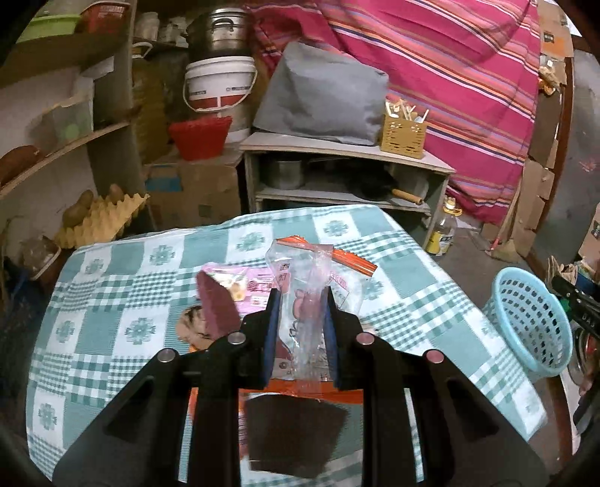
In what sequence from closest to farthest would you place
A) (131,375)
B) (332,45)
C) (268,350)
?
(268,350) < (131,375) < (332,45)

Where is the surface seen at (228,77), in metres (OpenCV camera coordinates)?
(-0.268, -0.608, 0.691)

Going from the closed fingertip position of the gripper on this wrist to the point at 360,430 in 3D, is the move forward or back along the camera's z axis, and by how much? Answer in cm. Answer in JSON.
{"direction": "forward", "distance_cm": 2.8}

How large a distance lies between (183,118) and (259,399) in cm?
101.9

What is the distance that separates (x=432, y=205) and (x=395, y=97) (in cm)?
51.5

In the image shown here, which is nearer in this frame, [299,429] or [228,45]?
[299,429]

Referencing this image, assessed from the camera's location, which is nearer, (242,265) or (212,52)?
(242,265)

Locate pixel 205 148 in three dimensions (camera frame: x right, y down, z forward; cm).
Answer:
(-30.4, -29.4, 66.8)

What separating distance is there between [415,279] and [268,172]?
2.254 ft

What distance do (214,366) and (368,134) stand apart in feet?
2.729

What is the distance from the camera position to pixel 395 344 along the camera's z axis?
0.240 m

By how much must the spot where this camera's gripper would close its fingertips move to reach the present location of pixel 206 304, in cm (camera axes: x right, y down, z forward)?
(-9.5, 3.2, 8.7)

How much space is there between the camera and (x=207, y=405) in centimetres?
4.4

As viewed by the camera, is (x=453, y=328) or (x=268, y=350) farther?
(x=453, y=328)

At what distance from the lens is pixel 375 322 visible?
0.875ft

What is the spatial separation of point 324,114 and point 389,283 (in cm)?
64.0

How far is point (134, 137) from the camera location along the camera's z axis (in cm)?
53.5

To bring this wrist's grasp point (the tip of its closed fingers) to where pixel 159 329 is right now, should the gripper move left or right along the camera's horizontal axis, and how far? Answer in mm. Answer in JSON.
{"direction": "left", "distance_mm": 176}

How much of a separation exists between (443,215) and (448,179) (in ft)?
1.244

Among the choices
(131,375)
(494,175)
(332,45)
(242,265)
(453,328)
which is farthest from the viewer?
(494,175)

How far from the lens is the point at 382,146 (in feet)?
2.352

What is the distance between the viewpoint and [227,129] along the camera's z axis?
69.0cm

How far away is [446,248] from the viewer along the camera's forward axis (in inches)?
42.12

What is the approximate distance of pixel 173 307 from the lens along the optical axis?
0.883 ft

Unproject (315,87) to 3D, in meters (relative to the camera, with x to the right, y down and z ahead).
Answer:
(0.053, -0.511, 0.665)

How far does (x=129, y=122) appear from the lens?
0.496 m

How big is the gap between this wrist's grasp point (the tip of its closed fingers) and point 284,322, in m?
0.018
